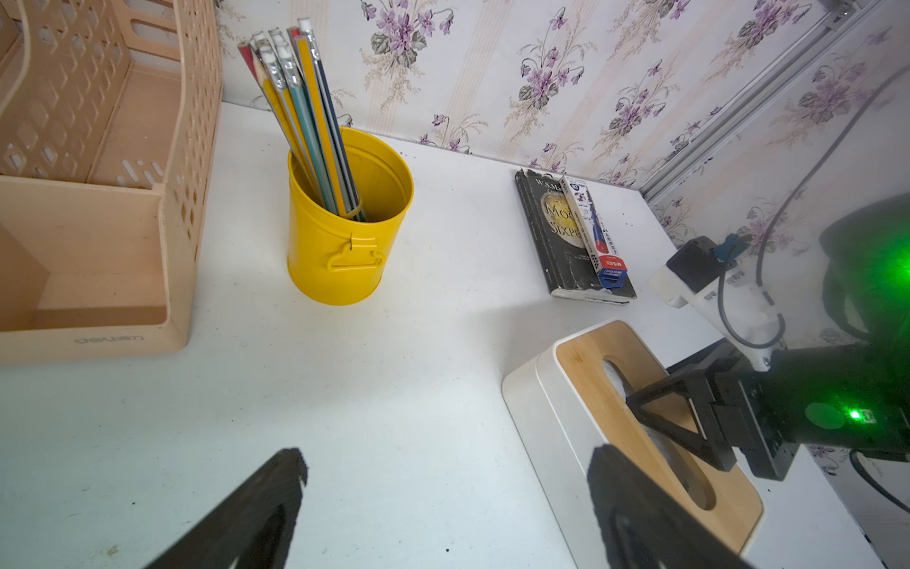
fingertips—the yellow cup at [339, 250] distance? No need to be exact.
Around 18cm to the yellow cup at [339, 250].
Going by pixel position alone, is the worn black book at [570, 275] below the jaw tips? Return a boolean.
False.
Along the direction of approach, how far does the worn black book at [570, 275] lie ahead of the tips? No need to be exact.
The worn black book at [570, 275]: 33cm.
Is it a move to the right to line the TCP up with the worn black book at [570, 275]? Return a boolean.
True
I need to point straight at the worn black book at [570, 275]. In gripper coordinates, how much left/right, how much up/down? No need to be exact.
It's 17cm right and 10cm down.
